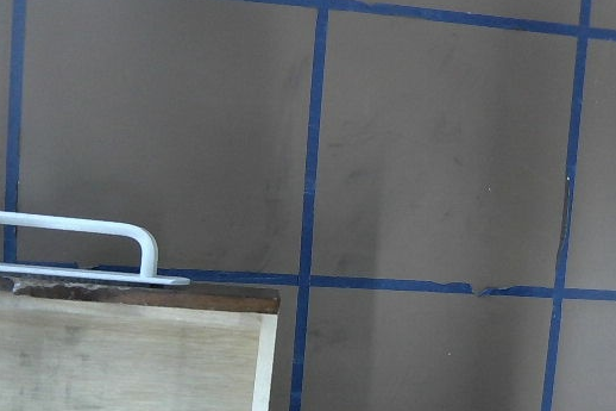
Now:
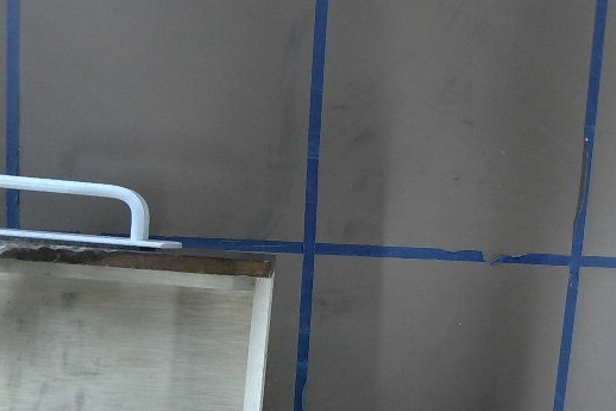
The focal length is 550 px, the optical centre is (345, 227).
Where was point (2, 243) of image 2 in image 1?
[16, 281]
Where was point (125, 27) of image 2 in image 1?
[128, 66]
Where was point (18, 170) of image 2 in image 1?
[16, 204]
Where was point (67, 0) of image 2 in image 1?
[71, 38]
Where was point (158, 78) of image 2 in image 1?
[160, 114]
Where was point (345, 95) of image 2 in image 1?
[340, 134]
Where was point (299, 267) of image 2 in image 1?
[294, 299]
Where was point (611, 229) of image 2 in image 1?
[592, 263]
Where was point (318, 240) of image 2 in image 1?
[313, 272]
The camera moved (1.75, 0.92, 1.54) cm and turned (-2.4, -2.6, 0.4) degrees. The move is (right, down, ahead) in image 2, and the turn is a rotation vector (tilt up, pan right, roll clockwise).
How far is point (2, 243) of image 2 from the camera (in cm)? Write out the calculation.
Same point in image 1: (16, 281)
Lens distortion: small
Without the rotation = (16, 281) rotated by (2.4, 2.6, -0.4) degrees = (50, 259)
Parallax in x = 50 - 2 = 48 px
Pixels from centre = 50 - 345 = -295 px
Depth = (focal length * move right - pixels from centre * move ahead) / parallax = (550 * 1.75 - (-295) * 1.54) / 48 = (962.5 - (-454.3)) / 48 = 1416.8 / 48 = 29.5 cm
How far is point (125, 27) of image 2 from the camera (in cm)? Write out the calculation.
Same point in image 1: (128, 66)
Lens distortion: small
Without the rotation = (128, 66) rotated by (2.4, 2.6, -0.4) degrees = (153, 45)
Parallax in x = 153 - 125 = 28 px
Pixels from centre = 153 - 345 = -192 px
Depth = (focal length * move right - pixels from centre * move ahead) / parallax = (550 * 1.75 - (-192) * 1.54) / 28 = (962.5 - (-295.68)) / 28 = 1258.18 / 28 = 44.9 cm
